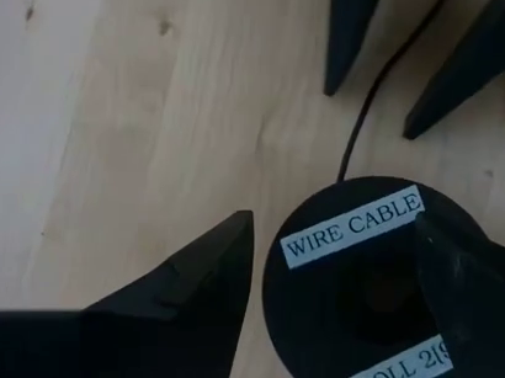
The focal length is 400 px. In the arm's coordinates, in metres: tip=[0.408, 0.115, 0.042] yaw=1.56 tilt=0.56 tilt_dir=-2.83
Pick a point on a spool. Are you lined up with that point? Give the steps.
Spool: pixel (376, 270)
Going straight down, the gripper lands at: (339, 231)
Offset right in the picture ≈ 0.010 m
Offset up in the picture ≈ -0.012 m
Picture right, in the arm's axes = (cos(yaw), sin(yaw)) = (cos(1.56), sin(1.56)) = (0.011, 1.000)
Picture up, in the arm's axes = (-sin(yaw), cos(yaw)) = (-1.000, 0.011)
Move = offset right · picture right + offset up · picture up = 0.010 · (0.011, 1.000) + (-0.012) · (-1.000, 0.011) = (0.012, 0.010) m
New position = tip + move = (0.408, 0.115) + (0.012, 0.010) = (0.420, 0.125) m
Length of the move = √(0.012² + 0.010²) = 0.016 m
Lined up (within 0.02 m)? 0.016 < 0.02, so yes
